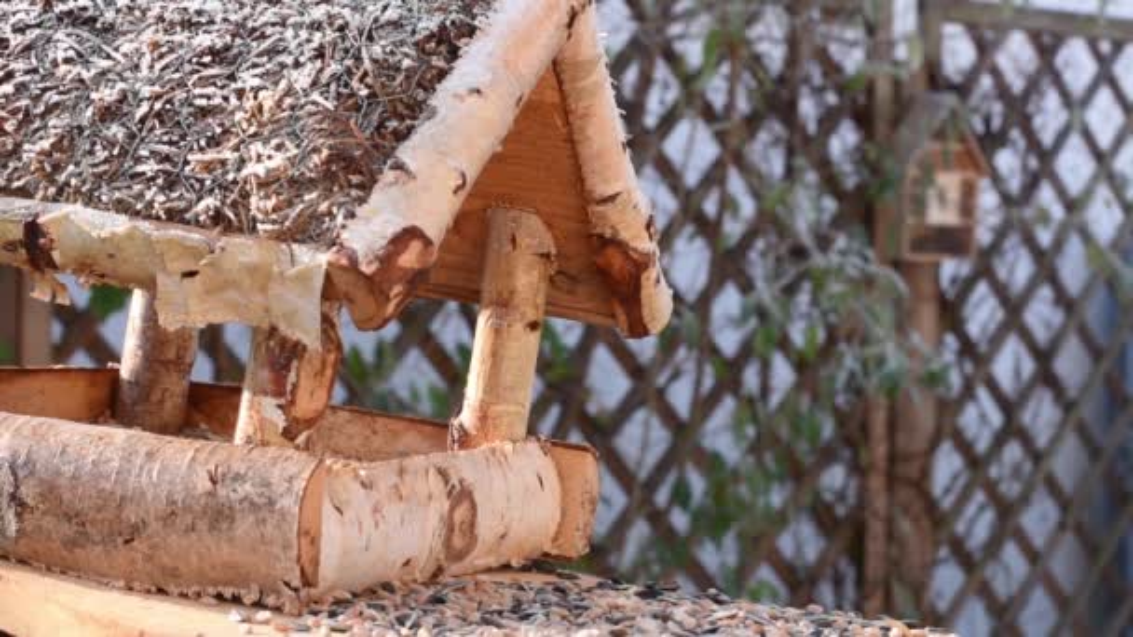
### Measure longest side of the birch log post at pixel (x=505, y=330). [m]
0.16

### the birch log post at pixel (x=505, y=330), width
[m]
0.04

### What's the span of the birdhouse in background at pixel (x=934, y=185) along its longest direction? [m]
0.21

